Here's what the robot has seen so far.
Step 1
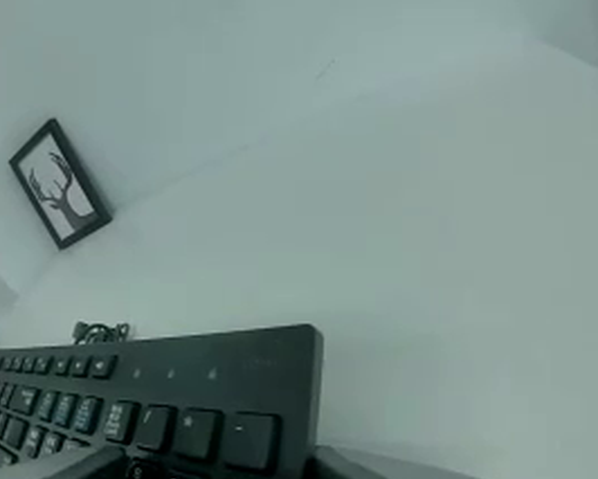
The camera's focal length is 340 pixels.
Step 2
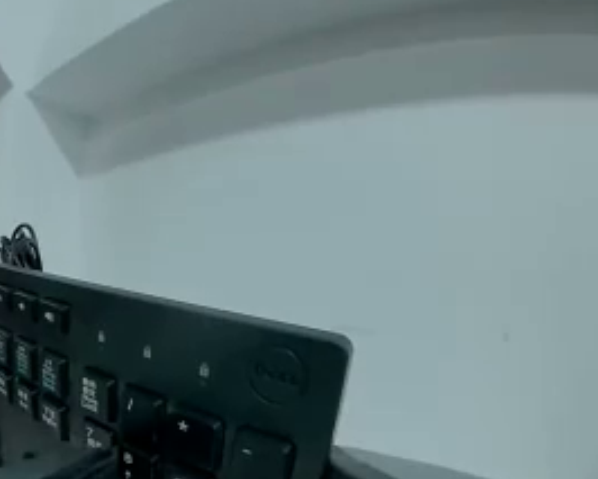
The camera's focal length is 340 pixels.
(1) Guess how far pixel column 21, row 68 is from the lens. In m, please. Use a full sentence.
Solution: Measured from the camera, pixel column 21, row 68 is 0.519 meters away.
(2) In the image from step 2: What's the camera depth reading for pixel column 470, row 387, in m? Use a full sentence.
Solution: The range from the camera to pixel column 470, row 387 is 0.348 meters.
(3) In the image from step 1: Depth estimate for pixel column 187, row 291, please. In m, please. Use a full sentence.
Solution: Measured from the camera, pixel column 187, row 291 is 0.225 meters away.
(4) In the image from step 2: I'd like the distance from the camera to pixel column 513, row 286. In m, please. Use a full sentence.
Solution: The z-distance from the camera to pixel column 513, row 286 is 0.356 meters.
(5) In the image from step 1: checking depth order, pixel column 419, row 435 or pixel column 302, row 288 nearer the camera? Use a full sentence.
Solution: Looking at pixel column 419, row 435 and pixel column 302, row 288, what sits nearer the lens is pixel column 419, row 435.
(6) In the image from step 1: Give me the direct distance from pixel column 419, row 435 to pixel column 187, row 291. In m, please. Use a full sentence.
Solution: The segment joining pixel column 419, row 435 and pixel column 187, row 291 has a length of 0.174 meters.
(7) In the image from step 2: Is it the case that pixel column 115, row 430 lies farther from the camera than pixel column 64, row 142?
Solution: No
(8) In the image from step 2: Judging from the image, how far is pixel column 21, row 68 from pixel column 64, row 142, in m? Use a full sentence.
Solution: The real-world distance between pixel column 21, row 68 and pixel column 64, row 142 is approximately 0.183 meters.
